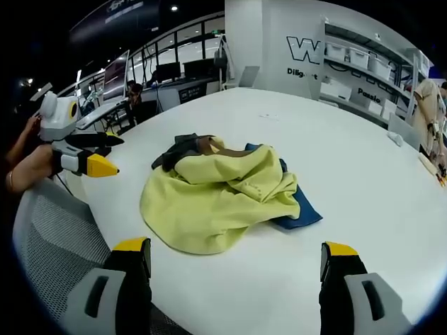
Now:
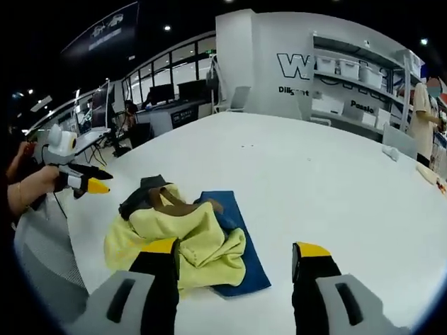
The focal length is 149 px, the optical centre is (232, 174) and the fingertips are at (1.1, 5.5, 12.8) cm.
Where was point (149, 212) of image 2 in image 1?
[202, 157]
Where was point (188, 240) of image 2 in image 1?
[249, 178]
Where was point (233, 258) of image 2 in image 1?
[288, 195]
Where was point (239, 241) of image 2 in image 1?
[293, 180]
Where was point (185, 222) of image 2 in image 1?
[247, 161]
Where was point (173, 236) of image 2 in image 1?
[234, 176]
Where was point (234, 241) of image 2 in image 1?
[289, 179]
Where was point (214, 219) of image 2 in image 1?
[276, 155]
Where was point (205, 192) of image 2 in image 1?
[250, 144]
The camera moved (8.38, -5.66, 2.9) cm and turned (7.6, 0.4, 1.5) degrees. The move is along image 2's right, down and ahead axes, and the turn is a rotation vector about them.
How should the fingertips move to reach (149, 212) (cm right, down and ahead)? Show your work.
Same point in image 1: (202, 157)
Lens distortion: too large to triangulate
Depth by eye: about 20.6 cm
Right of the camera: about -13.3 cm
Down from the camera: about 6.2 cm
From the fingertips = (right, down, depth) - fingertips = (-13.3, 6.2, 20.6) - (1.1, 5.5, 12.8) = (-14.4, 0.7, 7.8) cm
Would closing now pinch that exact spot? no
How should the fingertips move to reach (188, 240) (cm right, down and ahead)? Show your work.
Same point in image 1: (249, 178)
Lens distortion: too large to triangulate
Depth by eye: about 18.0 cm
Right of the camera: about -5.8 cm
Down from the camera: about 8.9 cm
From the fingertips = (right, down, depth) - fingertips = (-5.8, 8.9, 18.0) - (1.1, 5.5, 12.8) = (-6.9, 3.4, 5.2) cm
Would closing now pinch that exact spot? no
